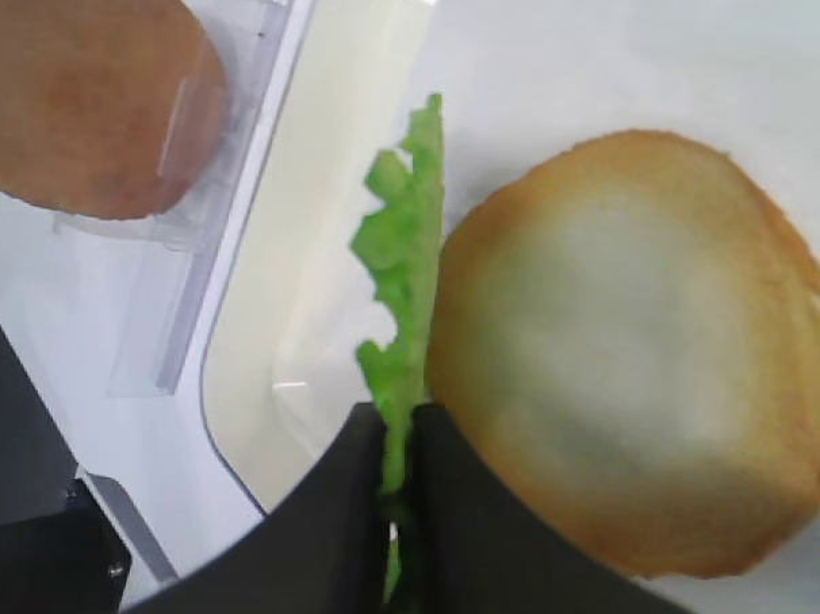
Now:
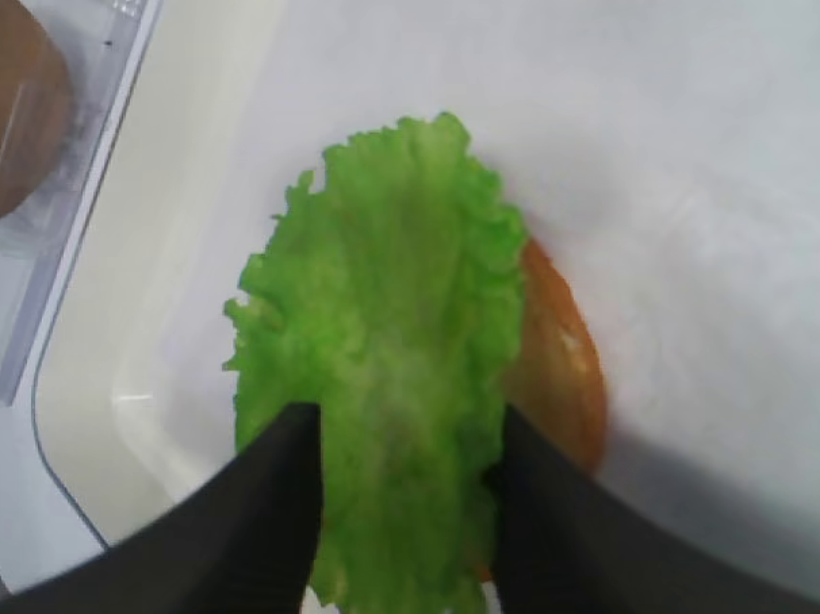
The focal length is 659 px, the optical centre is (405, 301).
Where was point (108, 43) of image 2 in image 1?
[261, 35]
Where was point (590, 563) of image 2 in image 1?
on the gripper
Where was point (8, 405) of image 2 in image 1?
[172, 393]
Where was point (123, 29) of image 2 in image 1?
[275, 19]
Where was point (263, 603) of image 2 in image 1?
on the gripper
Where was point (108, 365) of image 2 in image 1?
[268, 354]
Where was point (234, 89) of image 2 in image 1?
[391, 67]
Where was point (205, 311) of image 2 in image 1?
[362, 298]
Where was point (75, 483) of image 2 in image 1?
[240, 470]
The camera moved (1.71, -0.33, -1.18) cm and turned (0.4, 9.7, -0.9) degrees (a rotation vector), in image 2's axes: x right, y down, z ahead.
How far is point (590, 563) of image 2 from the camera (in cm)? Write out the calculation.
Match in image 1: it moves with the camera, so can't triangulate
Depth by eye ≈ 6.8 cm
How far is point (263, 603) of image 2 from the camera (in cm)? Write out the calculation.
Match in image 1: it moves with the camera, so can't triangulate
Depth by eye ≈ 8.0 cm
